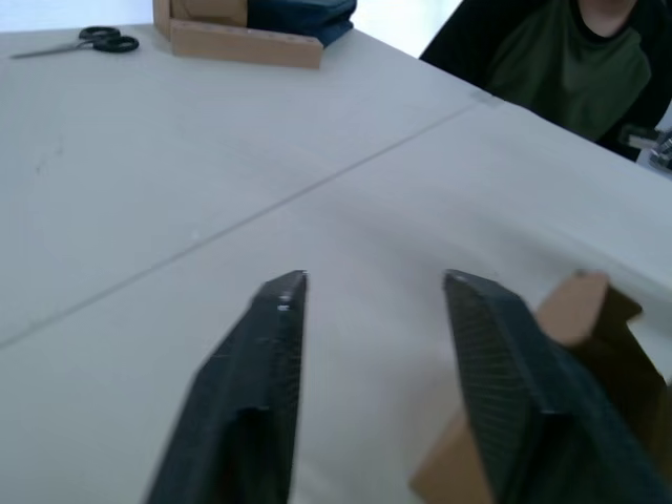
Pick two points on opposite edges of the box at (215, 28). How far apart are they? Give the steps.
Real size ≈ 20.8 cm
Opposite edges: (154, 22), (314, 38)
Apparent size = √((314 − 154)² + (38 − 22)²) = 161 px
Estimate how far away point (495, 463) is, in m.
0.069
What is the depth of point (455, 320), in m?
0.091
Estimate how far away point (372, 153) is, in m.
0.444
